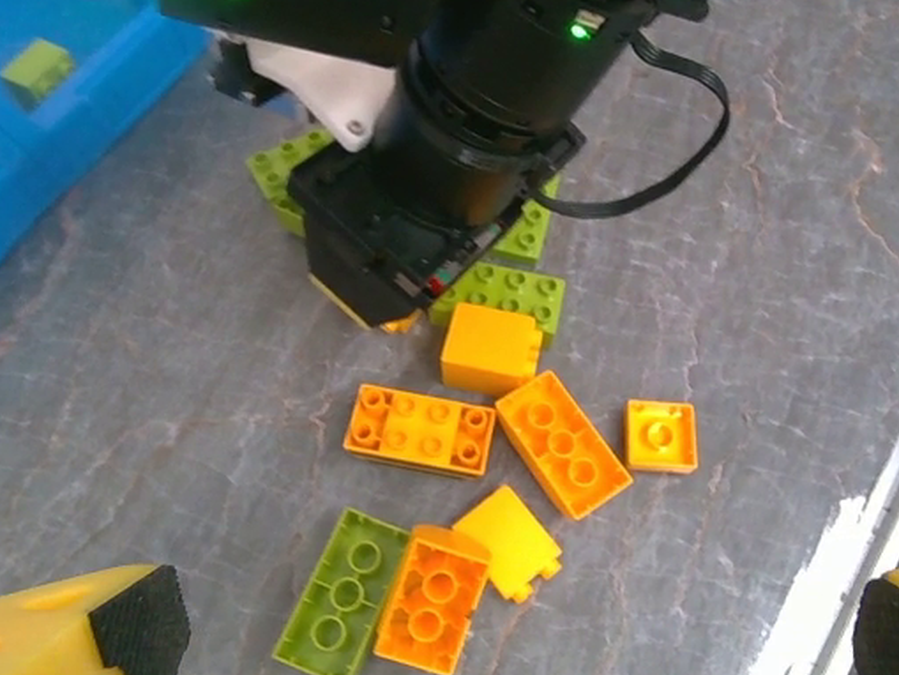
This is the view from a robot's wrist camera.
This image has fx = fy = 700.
Prompt: Looking across the image horizontally, which side of the orange block near 444,569 are the gripper fingers on?
Response: Right

Prompt: What is the camera-frame offset (left/right, up/down, forward/back) of the orange brick near 417,430 relative to the orange block near 444,569?
Response: Left 0.02 metres, then up 0.05 metres, then forward 0.04 metres

Prompt: Please state how far the green brick near 327,640 has to travel left/right, up/down and forward/back, in directions relative to the camera, to get to the orange brick near 417,430.
Response: Right 0.03 metres, then up 0.08 metres, then forward 0.04 metres

